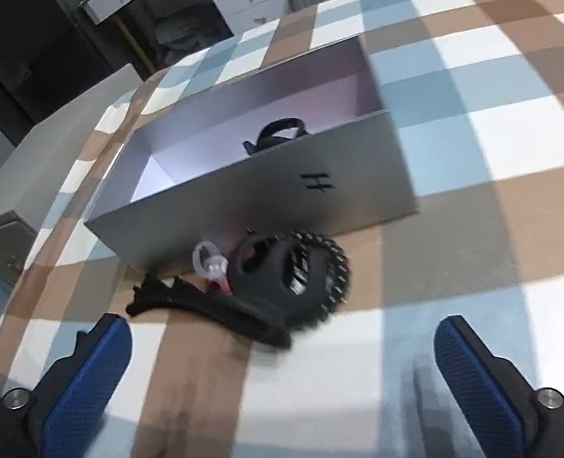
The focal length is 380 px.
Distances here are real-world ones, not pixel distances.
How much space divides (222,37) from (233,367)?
6.146 feet

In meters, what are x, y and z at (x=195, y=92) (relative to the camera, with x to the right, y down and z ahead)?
(-0.111, -0.173, 0.447)

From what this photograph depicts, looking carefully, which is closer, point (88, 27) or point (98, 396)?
point (98, 396)

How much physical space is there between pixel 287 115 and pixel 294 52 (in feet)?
0.613

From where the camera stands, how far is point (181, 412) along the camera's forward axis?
0.554 feet

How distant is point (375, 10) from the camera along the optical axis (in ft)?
1.246

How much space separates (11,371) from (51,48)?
2053 mm

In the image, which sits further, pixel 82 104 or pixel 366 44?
pixel 82 104

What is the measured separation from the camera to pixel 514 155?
17.4 centimetres

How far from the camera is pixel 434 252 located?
164mm

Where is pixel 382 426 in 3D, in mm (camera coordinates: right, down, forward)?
(38, 77, 127)

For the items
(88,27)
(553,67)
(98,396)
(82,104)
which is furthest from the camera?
(88,27)

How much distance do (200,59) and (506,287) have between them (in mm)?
547

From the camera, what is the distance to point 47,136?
564mm

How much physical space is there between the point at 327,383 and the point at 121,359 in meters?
0.086

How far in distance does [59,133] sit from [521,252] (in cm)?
62.3

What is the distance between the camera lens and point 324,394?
0.480 feet

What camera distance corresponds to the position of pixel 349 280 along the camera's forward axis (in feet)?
0.565

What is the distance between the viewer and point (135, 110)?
51.0 centimetres

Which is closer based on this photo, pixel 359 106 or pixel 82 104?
pixel 359 106

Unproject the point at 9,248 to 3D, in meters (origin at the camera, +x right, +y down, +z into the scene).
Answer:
(-0.445, 0.038, 0.494)

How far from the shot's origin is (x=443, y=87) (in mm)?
236

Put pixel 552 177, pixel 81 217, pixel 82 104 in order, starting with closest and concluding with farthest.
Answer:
pixel 552 177 → pixel 81 217 → pixel 82 104
